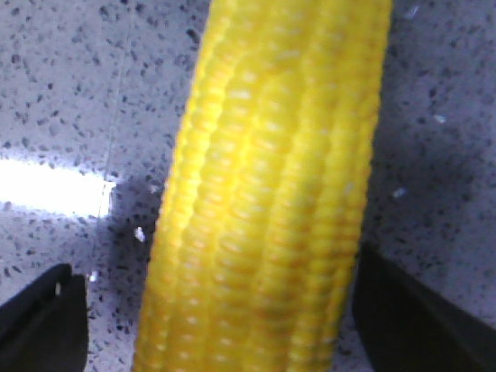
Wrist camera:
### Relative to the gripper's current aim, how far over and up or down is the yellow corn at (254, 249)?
Right 0.3 inches; up 0.9 inches

